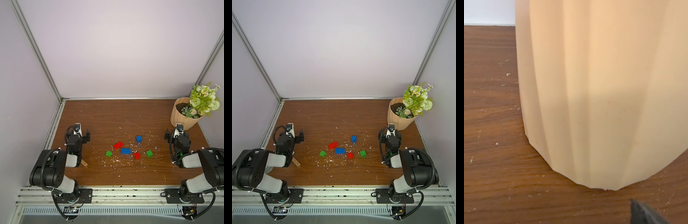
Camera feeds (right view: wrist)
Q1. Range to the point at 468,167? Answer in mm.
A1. The point at 468,167 sits about 188 mm away.

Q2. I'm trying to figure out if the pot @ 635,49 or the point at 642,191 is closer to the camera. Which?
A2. It's the pot @ 635,49.

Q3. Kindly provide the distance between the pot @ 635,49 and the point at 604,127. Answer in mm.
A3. Looks like 49 mm.

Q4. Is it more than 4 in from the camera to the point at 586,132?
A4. yes

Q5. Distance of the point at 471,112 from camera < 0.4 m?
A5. yes

